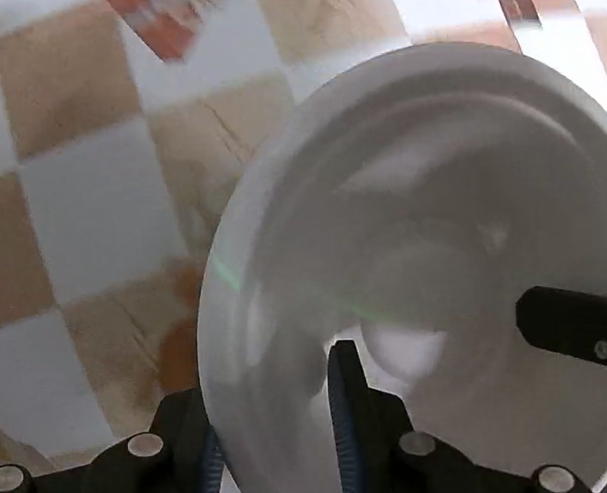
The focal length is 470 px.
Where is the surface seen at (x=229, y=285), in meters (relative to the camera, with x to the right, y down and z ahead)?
(-0.015, 0.008, 0.095)

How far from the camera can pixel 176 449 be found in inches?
3.10

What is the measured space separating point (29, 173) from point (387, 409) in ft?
0.572

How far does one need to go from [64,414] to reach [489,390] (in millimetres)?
179

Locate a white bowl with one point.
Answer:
(444, 208)

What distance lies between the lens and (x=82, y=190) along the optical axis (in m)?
0.182

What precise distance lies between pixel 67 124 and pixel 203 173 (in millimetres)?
65

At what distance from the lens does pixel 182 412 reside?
9.0cm

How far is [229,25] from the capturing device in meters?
0.188

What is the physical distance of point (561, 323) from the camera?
13.4cm

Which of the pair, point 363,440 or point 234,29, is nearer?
point 363,440

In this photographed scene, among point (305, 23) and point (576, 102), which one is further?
point (305, 23)

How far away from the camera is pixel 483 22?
0.207m

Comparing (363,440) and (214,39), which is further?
(214,39)

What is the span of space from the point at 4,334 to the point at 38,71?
0.120 m

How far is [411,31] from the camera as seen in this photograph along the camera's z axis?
0.201m

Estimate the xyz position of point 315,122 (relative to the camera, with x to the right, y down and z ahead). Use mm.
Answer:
(3, -26, 96)

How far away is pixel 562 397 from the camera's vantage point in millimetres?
138

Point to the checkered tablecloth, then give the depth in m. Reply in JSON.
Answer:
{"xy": [157, 146], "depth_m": 0.186}
